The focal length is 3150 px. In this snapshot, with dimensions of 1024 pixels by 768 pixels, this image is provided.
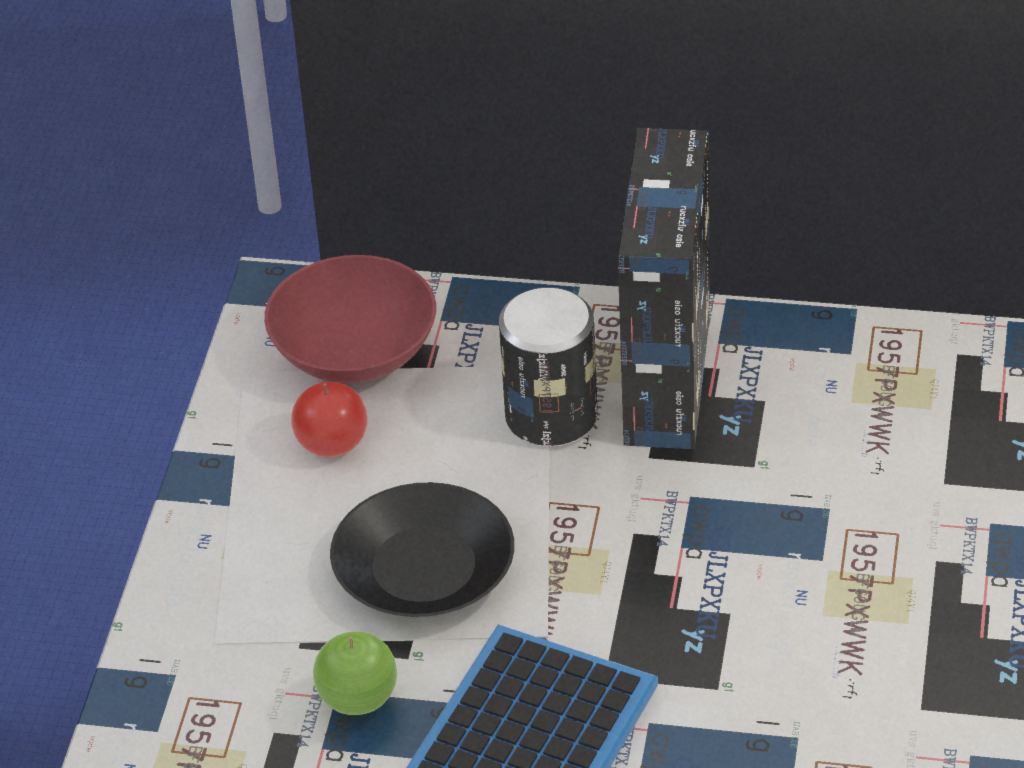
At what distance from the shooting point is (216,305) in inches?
143.81

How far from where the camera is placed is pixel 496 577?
237.2cm

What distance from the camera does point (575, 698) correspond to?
2289 mm

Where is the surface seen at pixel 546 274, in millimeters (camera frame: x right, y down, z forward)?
(33, -104, 3004)

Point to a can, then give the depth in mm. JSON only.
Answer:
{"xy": [548, 366], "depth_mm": 2433}

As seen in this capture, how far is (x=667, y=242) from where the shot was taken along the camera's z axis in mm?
2368

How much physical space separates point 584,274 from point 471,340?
41.9 centimetres

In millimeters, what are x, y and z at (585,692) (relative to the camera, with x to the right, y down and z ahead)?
(53, 224, 2289)

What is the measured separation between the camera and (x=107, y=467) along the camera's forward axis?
3.467 m

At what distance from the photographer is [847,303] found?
296.5cm

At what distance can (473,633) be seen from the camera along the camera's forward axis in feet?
7.738

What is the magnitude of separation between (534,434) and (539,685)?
0.261m

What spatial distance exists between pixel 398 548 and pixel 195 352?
1.218m

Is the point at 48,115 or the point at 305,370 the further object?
the point at 48,115

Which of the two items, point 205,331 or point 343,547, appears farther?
point 205,331

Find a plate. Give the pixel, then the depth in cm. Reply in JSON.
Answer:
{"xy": [422, 549], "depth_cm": 241.8}

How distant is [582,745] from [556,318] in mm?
362

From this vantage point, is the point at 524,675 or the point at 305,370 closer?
the point at 524,675

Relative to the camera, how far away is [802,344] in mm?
2573
